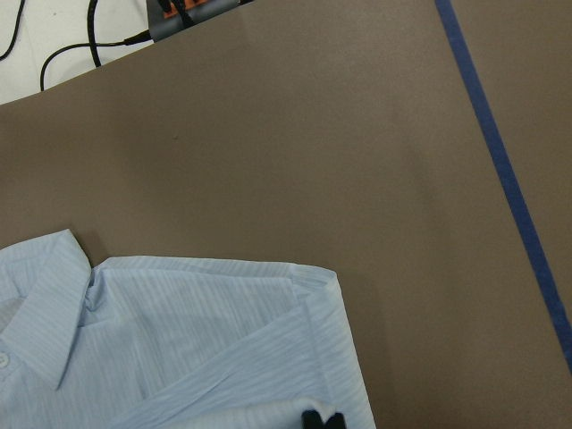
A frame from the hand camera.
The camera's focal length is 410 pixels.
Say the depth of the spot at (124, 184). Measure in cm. About 32.5 cm.
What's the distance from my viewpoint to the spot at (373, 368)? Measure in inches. The spot at (373, 368) sits about 11.1 in away.
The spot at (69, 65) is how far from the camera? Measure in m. Approximately 0.459 m.
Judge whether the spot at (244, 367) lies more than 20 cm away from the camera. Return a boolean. true
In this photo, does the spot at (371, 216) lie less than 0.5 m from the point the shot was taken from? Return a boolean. true
